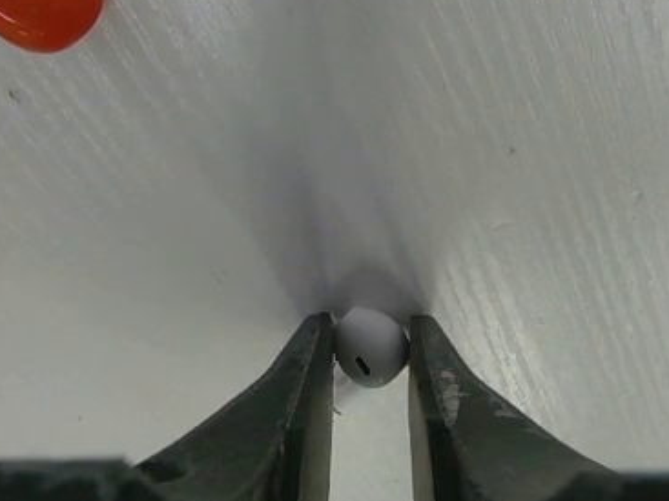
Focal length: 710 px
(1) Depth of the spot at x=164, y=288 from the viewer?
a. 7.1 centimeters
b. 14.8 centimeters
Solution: b. 14.8 centimeters
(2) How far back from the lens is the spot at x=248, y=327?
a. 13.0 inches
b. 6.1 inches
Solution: b. 6.1 inches
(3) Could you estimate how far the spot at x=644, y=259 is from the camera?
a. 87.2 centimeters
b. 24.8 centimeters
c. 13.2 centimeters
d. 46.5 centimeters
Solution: c. 13.2 centimeters
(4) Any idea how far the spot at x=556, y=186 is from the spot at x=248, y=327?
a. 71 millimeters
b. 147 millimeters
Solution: a. 71 millimeters
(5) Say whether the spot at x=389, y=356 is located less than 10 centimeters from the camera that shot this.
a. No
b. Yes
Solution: a. No
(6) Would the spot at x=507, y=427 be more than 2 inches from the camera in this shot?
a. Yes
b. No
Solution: a. Yes
